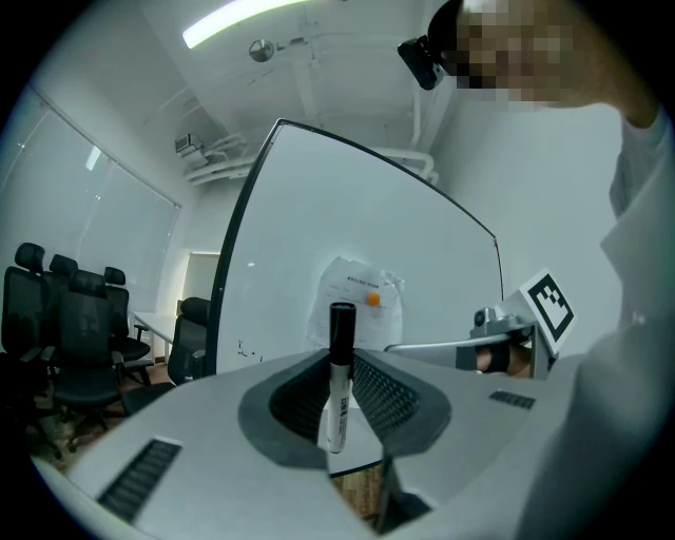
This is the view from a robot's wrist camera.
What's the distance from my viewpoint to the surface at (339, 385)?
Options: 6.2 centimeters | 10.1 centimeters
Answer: 10.1 centimeters
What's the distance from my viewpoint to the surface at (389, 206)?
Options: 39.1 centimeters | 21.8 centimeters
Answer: 39.1 centimeters
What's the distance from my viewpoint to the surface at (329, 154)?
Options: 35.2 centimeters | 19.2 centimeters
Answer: 35.2 centimeters
